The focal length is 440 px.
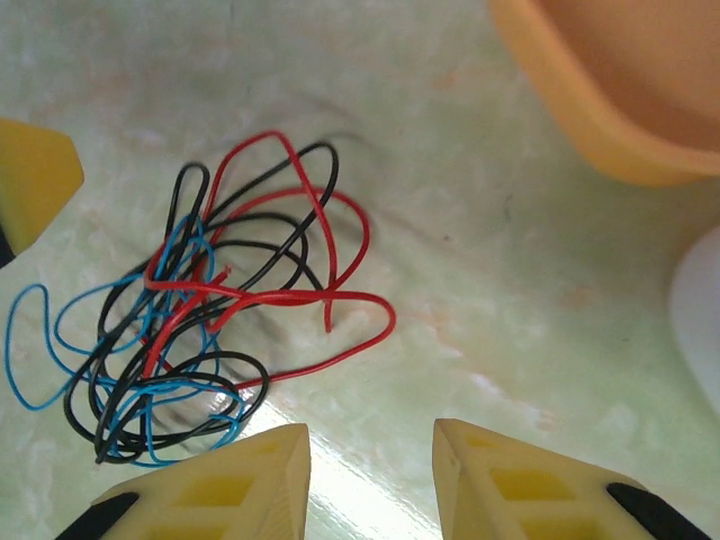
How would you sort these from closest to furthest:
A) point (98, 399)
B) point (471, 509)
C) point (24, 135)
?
1. point (471, 509)
2. point (24, 135)
3. point (98, 399)

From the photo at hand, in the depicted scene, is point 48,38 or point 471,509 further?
point 48,38

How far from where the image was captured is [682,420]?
18.5 cm

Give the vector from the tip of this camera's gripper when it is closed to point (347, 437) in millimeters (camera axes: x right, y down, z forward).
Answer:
(-10, 46, 124)

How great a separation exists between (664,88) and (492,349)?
0.139m

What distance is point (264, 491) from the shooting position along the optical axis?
64 mm

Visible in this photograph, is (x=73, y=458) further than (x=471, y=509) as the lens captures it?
Yes

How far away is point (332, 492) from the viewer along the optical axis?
0.710ft

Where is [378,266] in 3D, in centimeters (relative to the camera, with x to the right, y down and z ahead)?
(0.8, -0.2, 21.9)

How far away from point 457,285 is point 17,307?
267mm

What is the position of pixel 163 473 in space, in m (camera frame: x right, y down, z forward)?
(-0.032, 0.033, 0.070)

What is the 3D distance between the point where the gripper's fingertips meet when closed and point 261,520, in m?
0.038

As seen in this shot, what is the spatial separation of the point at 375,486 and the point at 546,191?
6.41 inches

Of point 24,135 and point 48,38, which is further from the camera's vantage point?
point 48,38

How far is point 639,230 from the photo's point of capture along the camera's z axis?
0.193 metres

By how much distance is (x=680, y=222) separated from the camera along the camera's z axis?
19.0 centimetres

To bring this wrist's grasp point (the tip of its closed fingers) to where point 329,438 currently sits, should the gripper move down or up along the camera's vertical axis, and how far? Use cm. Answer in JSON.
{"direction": "down", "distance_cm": 4.7}

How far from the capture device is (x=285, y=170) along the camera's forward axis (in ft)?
0.768

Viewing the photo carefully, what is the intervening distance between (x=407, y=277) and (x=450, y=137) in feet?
0.236

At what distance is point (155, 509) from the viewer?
0.061 meters

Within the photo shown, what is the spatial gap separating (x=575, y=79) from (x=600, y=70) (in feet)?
0.245

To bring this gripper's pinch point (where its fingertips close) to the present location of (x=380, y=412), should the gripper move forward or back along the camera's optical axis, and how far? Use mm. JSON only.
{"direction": "forward", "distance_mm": 121}

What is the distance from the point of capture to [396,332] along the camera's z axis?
21.5 cm

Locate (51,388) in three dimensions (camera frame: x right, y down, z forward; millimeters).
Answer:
(-186, 70, 259)

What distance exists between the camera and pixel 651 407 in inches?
7.38

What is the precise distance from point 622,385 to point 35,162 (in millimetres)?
228

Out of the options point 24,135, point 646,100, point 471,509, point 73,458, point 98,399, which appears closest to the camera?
point 471,509
